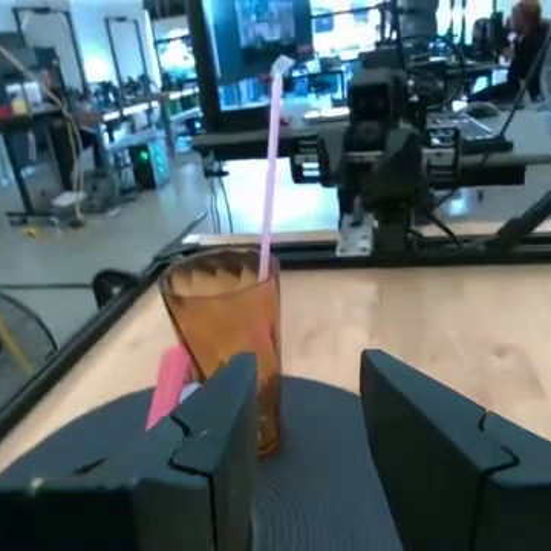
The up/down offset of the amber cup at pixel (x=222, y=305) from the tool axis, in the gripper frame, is 7.4 centimeters down.
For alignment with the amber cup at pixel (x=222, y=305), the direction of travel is left.
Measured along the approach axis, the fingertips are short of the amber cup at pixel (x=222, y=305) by 21.1 centimeters.
